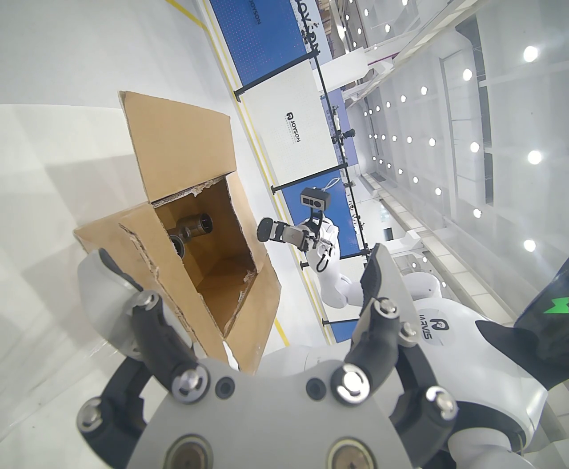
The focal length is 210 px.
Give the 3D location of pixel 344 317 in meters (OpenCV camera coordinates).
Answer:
(1.355, 1.478, 3.925)

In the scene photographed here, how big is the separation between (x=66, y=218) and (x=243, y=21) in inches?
132.31

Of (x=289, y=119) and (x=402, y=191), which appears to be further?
(x=402, y=191)

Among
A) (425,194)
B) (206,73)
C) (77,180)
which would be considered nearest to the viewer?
(77,180)

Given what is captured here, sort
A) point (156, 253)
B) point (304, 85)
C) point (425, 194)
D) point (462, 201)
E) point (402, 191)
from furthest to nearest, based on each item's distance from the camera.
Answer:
point (402, 191)
point (425, 194)
point (462, 201)
point (304, 85)
point (156, 253)

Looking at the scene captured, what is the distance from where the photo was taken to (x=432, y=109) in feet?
16.513

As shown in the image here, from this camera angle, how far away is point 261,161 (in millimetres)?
3157

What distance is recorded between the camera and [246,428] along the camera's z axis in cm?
4.8

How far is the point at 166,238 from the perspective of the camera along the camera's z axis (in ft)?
0.913

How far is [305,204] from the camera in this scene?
511 mm

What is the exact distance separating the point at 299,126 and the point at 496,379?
3026 millimetres

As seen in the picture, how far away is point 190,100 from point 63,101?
45.69 inches

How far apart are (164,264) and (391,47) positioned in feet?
21.650

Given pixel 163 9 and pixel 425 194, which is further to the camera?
pixel 425 194

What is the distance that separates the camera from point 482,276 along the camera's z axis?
4719mm

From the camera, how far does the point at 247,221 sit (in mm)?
496

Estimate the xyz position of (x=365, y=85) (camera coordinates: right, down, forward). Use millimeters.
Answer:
(2740, -4483, 6001)

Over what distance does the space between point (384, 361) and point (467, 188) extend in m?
6.681

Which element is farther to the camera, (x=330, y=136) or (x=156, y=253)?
(x=330, y=136)

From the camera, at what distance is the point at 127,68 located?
1263 mm

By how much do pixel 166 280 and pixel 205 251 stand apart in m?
0.315

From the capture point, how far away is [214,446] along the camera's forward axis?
1.78 inches

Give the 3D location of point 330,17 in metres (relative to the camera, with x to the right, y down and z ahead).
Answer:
(1.290, -4.897, 4.385)
